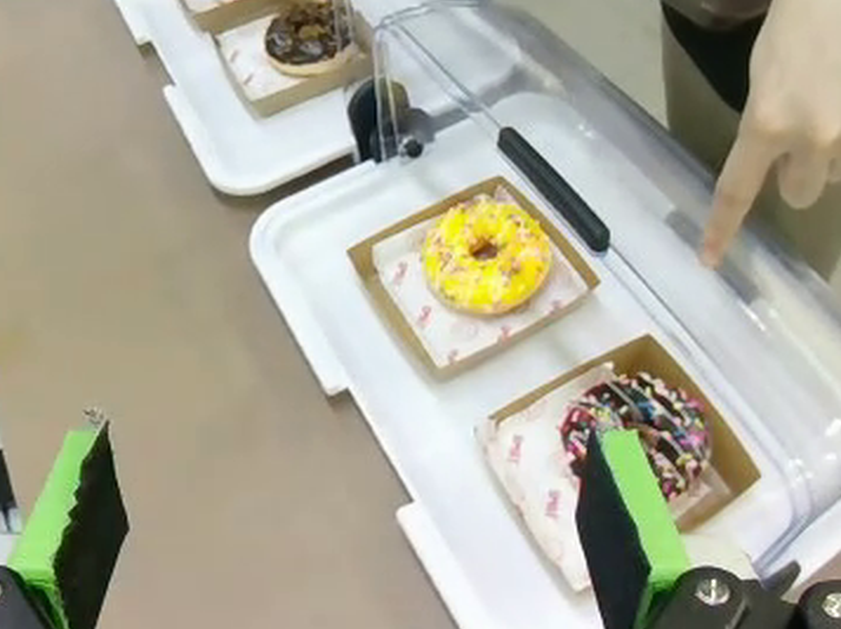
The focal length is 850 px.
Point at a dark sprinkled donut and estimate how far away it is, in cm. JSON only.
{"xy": [641, 406], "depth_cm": 50.4}
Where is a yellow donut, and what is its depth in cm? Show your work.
Position in the image: (488, 260)
Endpoints: (442, 301), (529, 214)
Size in the image = √((529 - 442)² + (301 - 214)²) = 123 px
True size ≈ 9.4 cm
Depth = focal length × true size / size in the image = 850 × 9.4 / 123 = 65.0 cm
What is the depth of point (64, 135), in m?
0.85
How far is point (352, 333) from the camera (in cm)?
62.2
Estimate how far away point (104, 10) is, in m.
0.99
